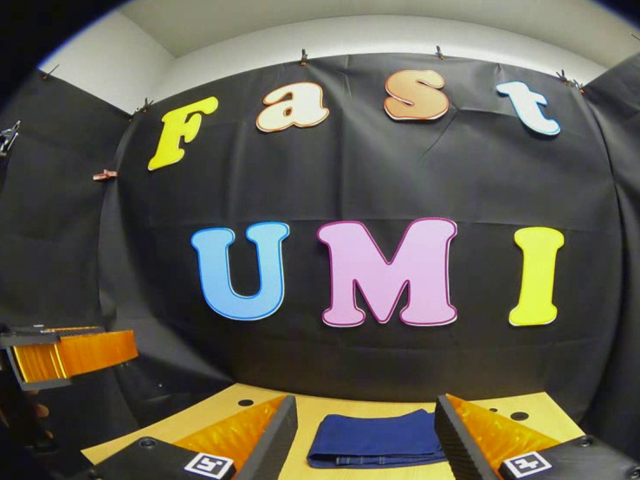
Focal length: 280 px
Operator: Is the jeans at column 376, row 438 more remote from the camera than pixel column 371, row 410? Reply YES or NO.
Robot: NO
Operator: Estimate the distance from the camera to pixel column 376, row 314.
Robot: 704 mm from the camera.
Operator: Pixel column 408, row 321: more than 1000 mm from the lens or not? Reply YES or NO.
Robot: NO
Operator: What's the straight distance from pixel column 371, row 410 over to the jeans at column 376, row 438?
Robot: approx 187 mm
Operator: distance from pixel column 408, row 321 to pixel column 539, row 388?
Robot: My estimate is 520 mm.
Operator: Estimate depth: pixel column 539, row 388.
Robot: Close to 535 mm.
Operator: Say which is more distant from the camera: pixel column 491, row 211 or pixel column 376, row 462.
Robot: The farther one is pixel column 491, row 211.
